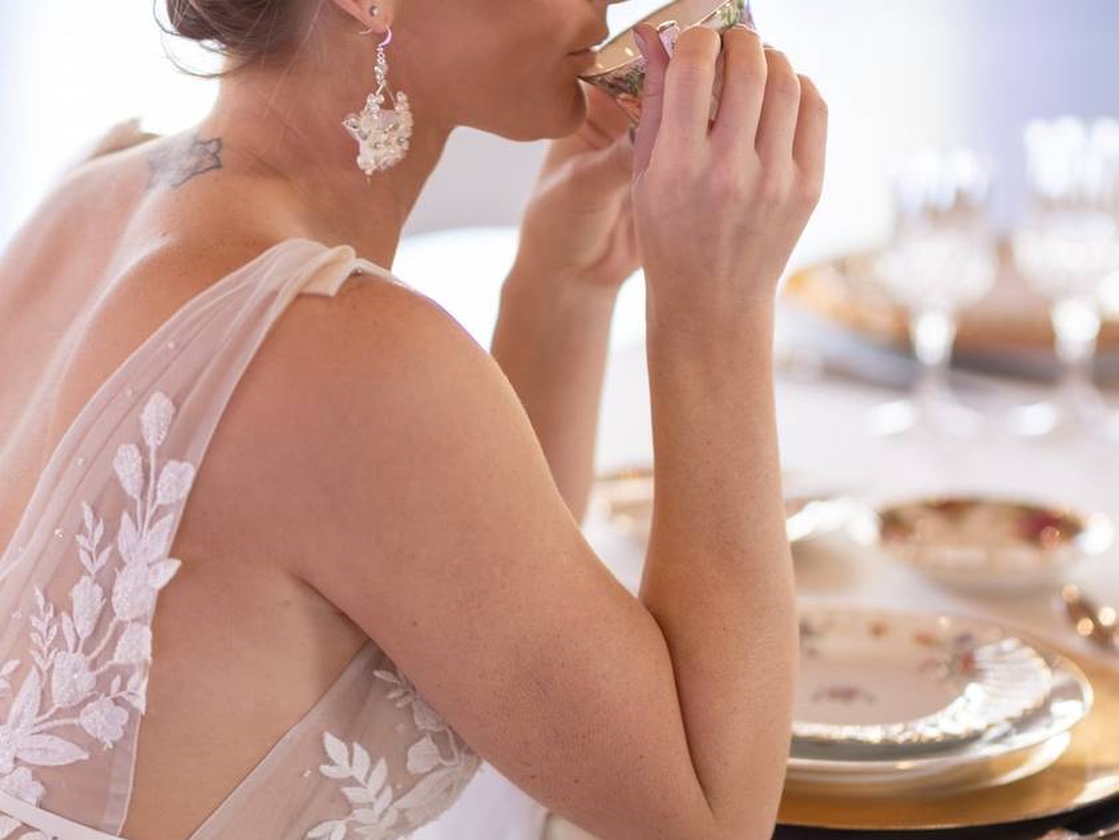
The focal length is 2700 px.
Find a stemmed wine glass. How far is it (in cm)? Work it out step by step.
Position in the image: (1079, 254)
Edges: (1069, 429), (1085, 121)
Size in pixels = sqrt((1085 - 1069)^2 + (429 - 121)^2) = 308 px
True size: about 22.0 cm
Depth = focal length * true size / size in pixels = 2700 * 22.0 / 308 = 192.9 cm
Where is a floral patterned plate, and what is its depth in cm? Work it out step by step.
Position in the image: (961, 760)
Edges: (788, 782), (1089, 710)
Size in pixels = sqrt((1089 - 788)^2 + (782 - 710)^2) = 309 px
True size: about 15.5 cm
Depth = focal length * true size / size in pixels = 2700 * 15.5 / 309 = 135.4 cm
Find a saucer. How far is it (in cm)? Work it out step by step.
Position in the image: (985, 540)
Edges: (855, 534), (1110, 545)
Size in pixels = sqrt((1110 - 855)^2 + (545 - 534)^2) = 255 px
True size: about 15.8 cm
Depth = focal length * true size / size in pixels = 2700 * 15.8 / 255 = 167.3 cm
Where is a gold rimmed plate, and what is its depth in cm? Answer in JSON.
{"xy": [1038, 795], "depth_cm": 134.1}
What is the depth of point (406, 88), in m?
1.37
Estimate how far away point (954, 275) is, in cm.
195.7
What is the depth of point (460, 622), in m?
1.22
